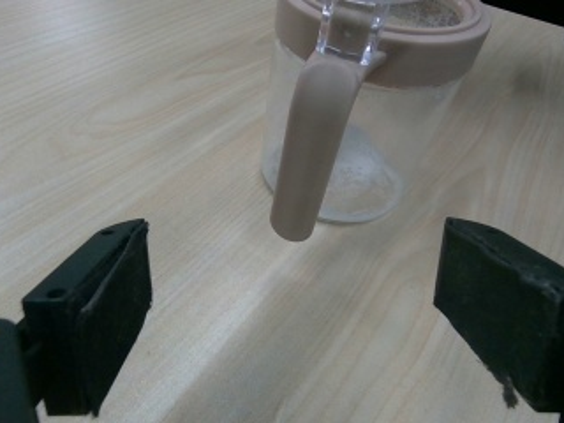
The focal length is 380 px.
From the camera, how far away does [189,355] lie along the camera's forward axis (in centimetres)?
13.7

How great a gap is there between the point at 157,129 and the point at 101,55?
10.1 cm

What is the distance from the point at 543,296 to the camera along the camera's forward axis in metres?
0.066

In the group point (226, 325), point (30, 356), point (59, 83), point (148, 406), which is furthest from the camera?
point (59, 83)

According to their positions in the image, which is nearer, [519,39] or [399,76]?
[399,76]

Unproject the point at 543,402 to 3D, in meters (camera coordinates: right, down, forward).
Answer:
(0.046, 0.034, 0.069)

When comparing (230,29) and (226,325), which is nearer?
(226,325)

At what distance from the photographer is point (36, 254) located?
0.510ft

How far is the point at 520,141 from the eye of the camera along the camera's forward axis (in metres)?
0.261

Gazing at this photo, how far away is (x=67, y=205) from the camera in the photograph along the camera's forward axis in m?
0.175

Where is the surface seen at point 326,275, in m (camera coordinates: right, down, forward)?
(0.019, 0.028, 0.169)

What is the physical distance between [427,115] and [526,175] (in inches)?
4.97

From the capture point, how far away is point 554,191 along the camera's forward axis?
22.9 centimetres

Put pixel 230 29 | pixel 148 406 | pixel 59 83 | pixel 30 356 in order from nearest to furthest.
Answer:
1. pixel 30 356
2. pixel 148 406
3. pixel 59 83
4. pixel 230 29

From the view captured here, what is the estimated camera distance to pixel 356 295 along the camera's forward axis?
0.537 feet

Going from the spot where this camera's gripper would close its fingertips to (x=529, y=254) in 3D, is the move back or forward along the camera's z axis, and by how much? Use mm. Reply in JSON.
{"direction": "back", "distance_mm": 36}

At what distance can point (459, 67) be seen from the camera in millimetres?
133

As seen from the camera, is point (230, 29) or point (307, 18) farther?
point (230, 29)

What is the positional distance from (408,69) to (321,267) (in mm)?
87

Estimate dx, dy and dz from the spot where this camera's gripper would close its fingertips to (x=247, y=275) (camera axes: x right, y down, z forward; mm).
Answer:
(-19, 20, 50)

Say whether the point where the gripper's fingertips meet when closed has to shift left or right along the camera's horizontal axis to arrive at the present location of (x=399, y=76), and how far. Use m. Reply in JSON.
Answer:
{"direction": "right", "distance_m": 0.034}

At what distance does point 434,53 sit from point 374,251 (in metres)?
0.090

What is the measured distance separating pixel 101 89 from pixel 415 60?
0.662 feet

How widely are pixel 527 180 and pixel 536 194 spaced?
0.040ft

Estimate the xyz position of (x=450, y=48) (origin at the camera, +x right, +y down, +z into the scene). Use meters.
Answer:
(0.054, -0.052, 0.124)

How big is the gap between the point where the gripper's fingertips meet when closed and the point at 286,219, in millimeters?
29

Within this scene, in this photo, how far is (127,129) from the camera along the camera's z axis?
0.218 metres
